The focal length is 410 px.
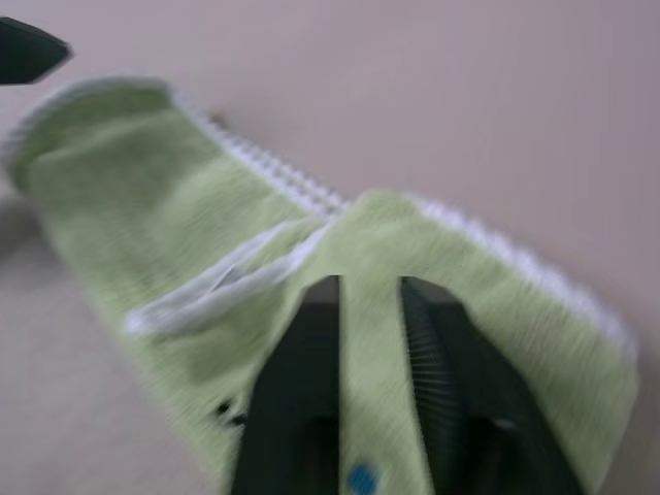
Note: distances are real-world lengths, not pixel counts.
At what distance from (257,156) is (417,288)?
146 millimetres

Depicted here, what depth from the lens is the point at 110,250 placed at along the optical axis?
18.5cm

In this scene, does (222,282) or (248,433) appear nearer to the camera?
(248,433)

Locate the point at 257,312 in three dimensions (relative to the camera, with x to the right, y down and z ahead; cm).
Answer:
(-2.3, 2.3, 14.6)

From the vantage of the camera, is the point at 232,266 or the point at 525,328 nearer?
the point at 525,328

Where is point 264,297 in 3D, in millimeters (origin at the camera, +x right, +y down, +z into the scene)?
(-21, 18, 147)

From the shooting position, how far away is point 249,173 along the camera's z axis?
7.97 inches

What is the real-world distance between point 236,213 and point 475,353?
142 millimetres

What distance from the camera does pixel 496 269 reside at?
123mm

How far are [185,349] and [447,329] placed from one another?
0.097 m

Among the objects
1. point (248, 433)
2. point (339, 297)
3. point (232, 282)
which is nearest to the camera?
point (248, 433)

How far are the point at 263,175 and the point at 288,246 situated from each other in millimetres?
59

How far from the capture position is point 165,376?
0.445 ft

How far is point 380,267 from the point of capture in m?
0.135

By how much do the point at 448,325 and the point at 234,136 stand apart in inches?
7.23

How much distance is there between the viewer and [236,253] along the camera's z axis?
0.516 ft

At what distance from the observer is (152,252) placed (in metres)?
0.184

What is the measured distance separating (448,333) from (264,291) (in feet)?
0.284

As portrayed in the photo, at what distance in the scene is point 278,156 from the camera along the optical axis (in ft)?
0.697

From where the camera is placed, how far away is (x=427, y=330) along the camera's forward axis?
0.248 ft

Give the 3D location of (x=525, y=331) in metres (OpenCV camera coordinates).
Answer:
(0.056, 0.023, 0.111)

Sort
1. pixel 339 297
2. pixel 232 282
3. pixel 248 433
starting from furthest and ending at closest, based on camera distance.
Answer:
1. pixel 232 282
2. pixel 339 297
3. pixel 248 433
